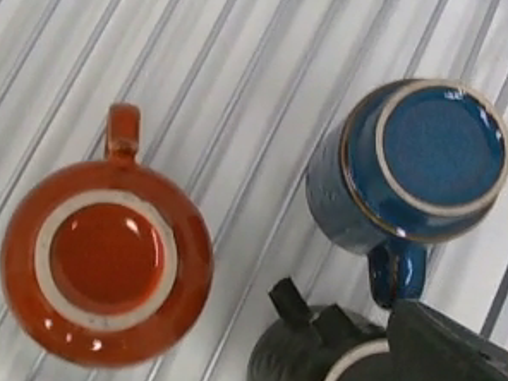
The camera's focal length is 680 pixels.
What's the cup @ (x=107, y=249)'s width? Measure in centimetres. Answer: In reality, the cup @ (x=107, y=249) is 8 centimetres wide.
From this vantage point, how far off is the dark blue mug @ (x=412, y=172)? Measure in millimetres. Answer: The distance from the camera to the dark blue mug @ (x=412, y=172) is 235 millimetres.
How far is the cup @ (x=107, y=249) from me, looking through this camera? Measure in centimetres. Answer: The distance from the camera to the cup @ (x=107, y=249) is 24 centimetres.
